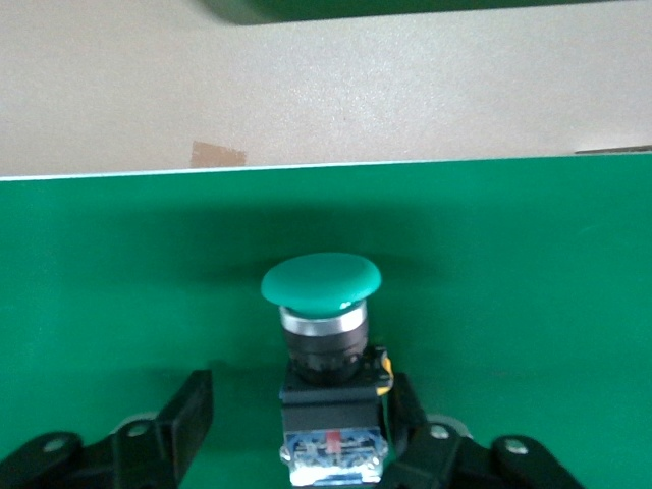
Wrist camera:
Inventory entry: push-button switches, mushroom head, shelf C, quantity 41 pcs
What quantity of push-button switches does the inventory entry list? The entry lists 41 pcs of push-button switches.
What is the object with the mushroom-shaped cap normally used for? It is normally pressed by hand to start or control a machine or electrical circuit.
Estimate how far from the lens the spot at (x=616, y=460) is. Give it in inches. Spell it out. Six inches.
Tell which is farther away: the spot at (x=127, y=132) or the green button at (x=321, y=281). The spot at (x=127, y=132).
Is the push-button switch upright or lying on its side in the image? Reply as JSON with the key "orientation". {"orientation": "upright"}
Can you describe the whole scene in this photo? A push-button switch with a rounded cap, a silver collar and a dark body stands in front of a bright green surface. Black gripper fingers with visible screws reach in from the bottom on either side of it. Behind the green surface is a pale beige area with a small brown patch.
